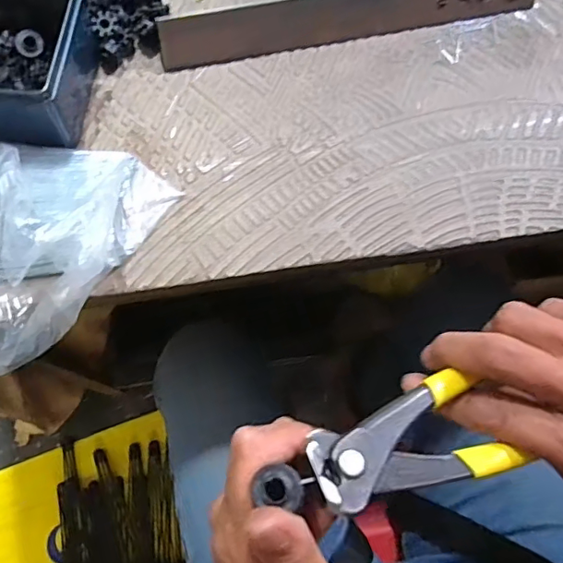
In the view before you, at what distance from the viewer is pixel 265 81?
37.9 cm

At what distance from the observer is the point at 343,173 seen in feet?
1.185

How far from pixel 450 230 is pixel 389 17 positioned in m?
0.175

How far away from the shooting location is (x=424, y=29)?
404mm

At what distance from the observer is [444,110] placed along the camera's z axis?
38.1cm

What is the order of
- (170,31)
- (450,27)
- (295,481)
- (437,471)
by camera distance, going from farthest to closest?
1. (450,27)
2. (170,31)
3. (437,471)
4. (295,481)

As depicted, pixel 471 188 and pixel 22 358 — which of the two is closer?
pixel 22 358

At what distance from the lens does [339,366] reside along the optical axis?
96.4cm

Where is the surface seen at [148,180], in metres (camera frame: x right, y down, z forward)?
(-0.092, -0.070, 0.346)

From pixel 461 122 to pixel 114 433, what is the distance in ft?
2.958

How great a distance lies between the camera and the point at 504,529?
1.623 feet

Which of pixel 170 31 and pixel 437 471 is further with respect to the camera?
pixel 170 31

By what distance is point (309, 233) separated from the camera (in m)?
0.345

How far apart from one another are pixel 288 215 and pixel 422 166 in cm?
9.9

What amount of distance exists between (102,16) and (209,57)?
84 millimetres

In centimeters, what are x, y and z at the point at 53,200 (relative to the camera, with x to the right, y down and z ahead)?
(-14.5, -5.2, 31.4)

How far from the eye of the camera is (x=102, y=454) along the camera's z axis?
3.331 feet

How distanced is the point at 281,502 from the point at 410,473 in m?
0.057

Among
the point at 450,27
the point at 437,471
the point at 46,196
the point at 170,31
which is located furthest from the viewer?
the point at 450,27

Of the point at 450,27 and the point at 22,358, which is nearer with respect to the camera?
the point at 22,358

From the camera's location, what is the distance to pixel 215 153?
14.12 inches

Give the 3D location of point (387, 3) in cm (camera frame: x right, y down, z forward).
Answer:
(7.8, -21.0, 39.4)

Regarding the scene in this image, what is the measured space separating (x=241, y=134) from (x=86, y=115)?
115 millimetres
